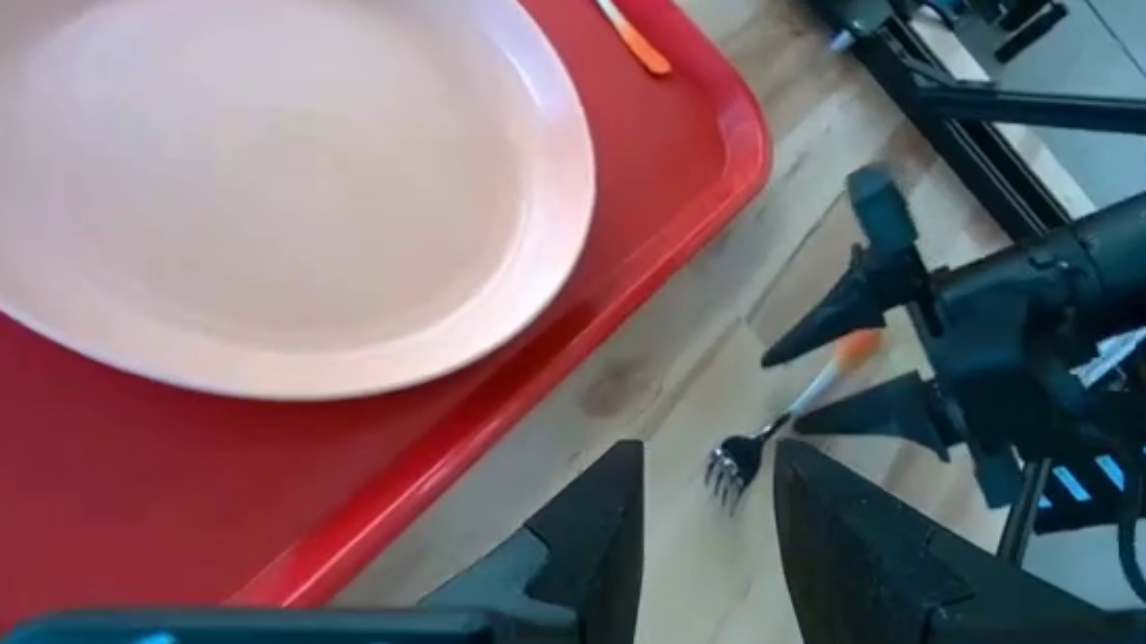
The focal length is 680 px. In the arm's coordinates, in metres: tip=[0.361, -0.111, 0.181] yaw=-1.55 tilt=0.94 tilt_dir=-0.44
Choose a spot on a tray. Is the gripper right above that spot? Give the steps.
Tray: at (174, 496)
Going straight down, the gripper lands at: (426, 599)
Gap right in the image ≈ -0.088 m
Gap up in the image ≈ 0.028 m
Image right, in the arm's axes = (cos(yaw), sin(yaw)) = (cos(-1.55), sin(-1.55)) = (0.021, -1.000)
Image up, in the arm's axes = (-sin(yaw), cos(yaw)) = (1.000, 0.021)
Move = gap right × image right + gap up × image up = -0.088 × (0.021, -1.000) + 0.028 × (1.000, 0.021) = (0.026, 0.089) m
New position = tip + move = (0.361, -0.111) + (0.026, 0.089) = (0.387, -0.022) m
Distance to move = √(0.026² + 0.089²) = 0.093 m
Lined up (within 0.02 m)? 0.093 ≥ 0.02, so no
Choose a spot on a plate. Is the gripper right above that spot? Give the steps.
Plate: at (289, 153)
Going straight down, the gripper lands at: (426, 599)
Gap right in the image ≈ -0.085 m
Gap up in the image ≈ 0.173 m
Image right, in the arm's axes = (cos(yaw), sin(yaw)) = (cos(-1.55), sin(-1.55)) = (0.021, -1.000)
Image up, in the arm's axes = (-sin(yaw), cos(yaw)) = (1.000, 0.021)
Move = gap right × image right + gap up × image up = -0.085 × (0.021, -1.000) + 0.173 × (1.000, 0.021) = (0.171, 0.089) m
New position = tip + move = (0.361, -0.111) + (0.171, 0.089) = (0.532, -0.022) m
Distance to move = √(0.171² + 0.089²) = 0.193 m
Lined up (within 0.02 m)? 0.193 ≥ 0.02, so no
